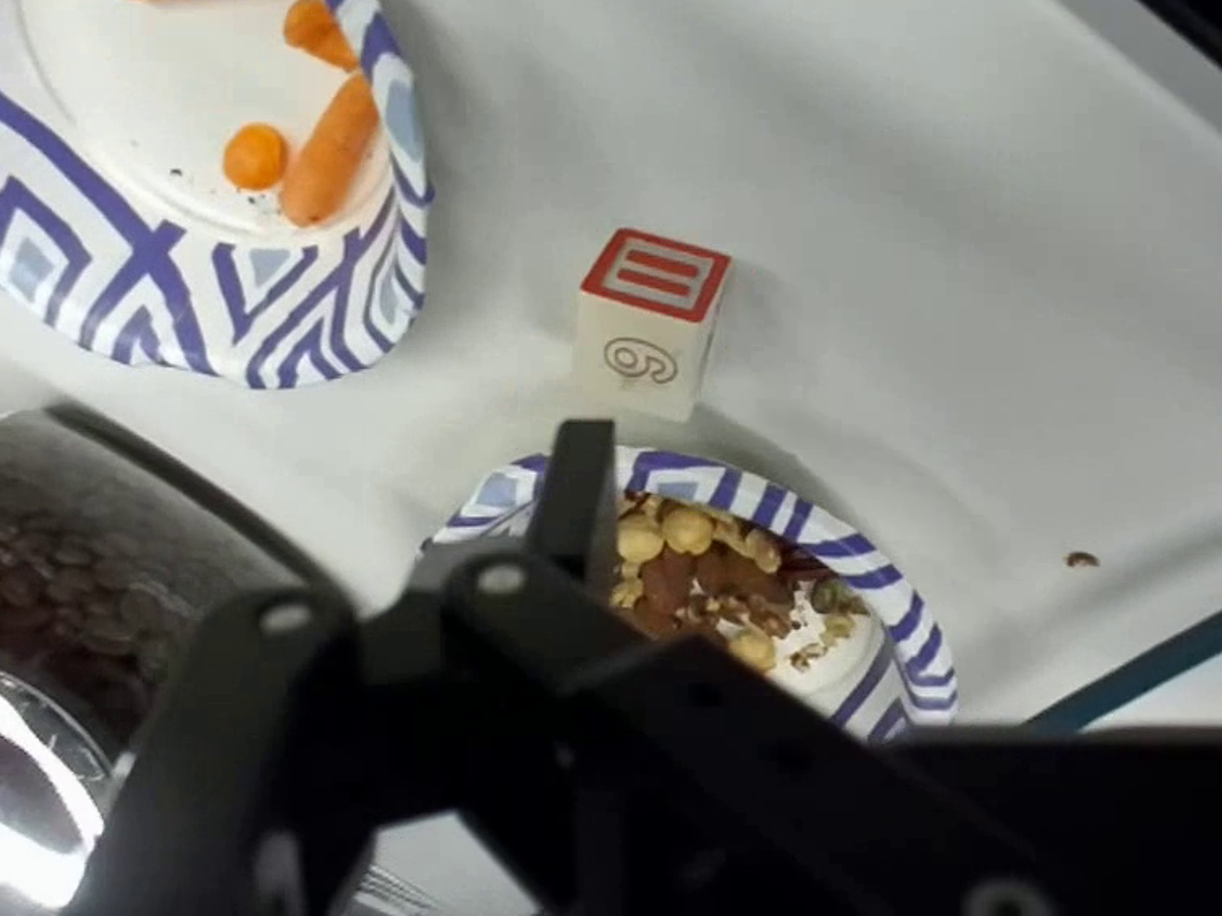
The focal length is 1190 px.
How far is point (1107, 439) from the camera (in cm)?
28.9
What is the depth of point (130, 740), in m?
0.315
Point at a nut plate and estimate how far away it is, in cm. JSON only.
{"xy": [869, 585], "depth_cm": 28.6}
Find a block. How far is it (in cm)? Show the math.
Position in the image: (648, 330)
Opposite edges: (623, 407), (664, 237)
Size in the image = sqrt((664 - 623)**2 + (407 - 237)**2) = 175 px
True size ~ 4.2 cm
Distance from the camera = focal length * true size / size in the image = 1190 * 4.2 / 175 = 28.6 cm
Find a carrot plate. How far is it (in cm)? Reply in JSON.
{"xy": [133, 99], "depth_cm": 30.6}
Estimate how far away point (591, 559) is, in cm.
12.8
